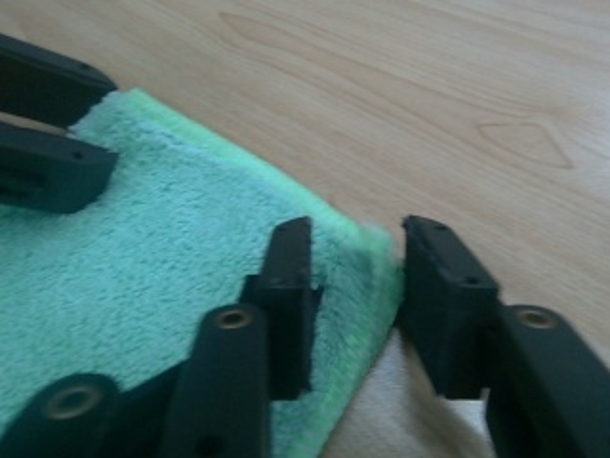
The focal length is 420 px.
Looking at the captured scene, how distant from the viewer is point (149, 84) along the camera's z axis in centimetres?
16.8

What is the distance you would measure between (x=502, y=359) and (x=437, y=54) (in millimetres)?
130

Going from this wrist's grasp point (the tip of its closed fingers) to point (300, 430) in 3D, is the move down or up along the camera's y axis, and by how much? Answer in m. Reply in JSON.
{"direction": "down", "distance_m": 0.031}

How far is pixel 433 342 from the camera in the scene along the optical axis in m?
0.075

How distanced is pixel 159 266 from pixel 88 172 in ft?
0.096

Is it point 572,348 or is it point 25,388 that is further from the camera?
point 25,388

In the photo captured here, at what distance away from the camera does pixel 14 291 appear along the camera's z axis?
0.326ft

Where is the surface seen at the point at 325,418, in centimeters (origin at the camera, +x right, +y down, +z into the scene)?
(0.4, 3.6, 7.9)

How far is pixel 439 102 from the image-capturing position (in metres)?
0.145

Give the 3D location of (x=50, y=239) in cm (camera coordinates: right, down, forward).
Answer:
(-6.4, 0.3, 10.6)

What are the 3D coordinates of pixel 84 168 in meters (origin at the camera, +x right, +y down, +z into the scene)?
(-0.053, -0.014, 0.101)

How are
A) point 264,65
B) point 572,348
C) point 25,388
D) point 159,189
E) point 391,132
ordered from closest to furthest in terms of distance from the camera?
point 572,348, point 25,388, point 159,189, point 391,132, point 264,65

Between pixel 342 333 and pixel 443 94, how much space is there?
0.334ft

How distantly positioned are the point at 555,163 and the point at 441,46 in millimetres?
66

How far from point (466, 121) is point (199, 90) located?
0.101 m

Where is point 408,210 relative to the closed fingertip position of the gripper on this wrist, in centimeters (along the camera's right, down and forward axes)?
(1.7, -1.2, 1.2)

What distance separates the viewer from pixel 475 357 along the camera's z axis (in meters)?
0.071

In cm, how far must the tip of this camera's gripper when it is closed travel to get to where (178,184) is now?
5.1

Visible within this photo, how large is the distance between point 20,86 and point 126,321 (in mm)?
96

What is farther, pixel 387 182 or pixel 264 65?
pixel 264 65

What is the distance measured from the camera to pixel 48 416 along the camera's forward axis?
5.4 centimetres

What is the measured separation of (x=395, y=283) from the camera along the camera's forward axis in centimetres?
9.1

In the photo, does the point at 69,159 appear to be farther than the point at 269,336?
Yes

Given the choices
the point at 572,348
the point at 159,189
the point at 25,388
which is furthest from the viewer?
the point at 159,189

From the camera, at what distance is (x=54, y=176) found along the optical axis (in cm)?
10.2

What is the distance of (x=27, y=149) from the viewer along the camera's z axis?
0.111 metres

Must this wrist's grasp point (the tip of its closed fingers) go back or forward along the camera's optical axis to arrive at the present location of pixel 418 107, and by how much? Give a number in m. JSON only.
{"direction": "forward", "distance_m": 0.033}
